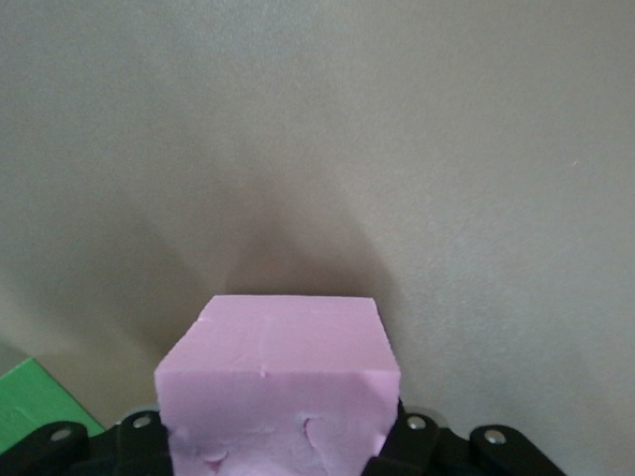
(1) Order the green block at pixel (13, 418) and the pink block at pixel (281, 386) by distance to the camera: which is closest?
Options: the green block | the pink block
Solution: the pink block
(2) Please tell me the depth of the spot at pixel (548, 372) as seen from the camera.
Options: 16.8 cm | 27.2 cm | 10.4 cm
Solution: 16.8 cm
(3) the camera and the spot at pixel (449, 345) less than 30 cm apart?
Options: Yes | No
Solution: Yes
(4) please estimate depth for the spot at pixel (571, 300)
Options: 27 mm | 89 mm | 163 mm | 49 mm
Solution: 163 mm
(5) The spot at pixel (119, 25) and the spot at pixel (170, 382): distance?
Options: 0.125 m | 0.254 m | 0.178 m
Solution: 0.125 m
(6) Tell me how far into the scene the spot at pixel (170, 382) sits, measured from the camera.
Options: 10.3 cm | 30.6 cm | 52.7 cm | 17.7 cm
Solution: 10.3 cm
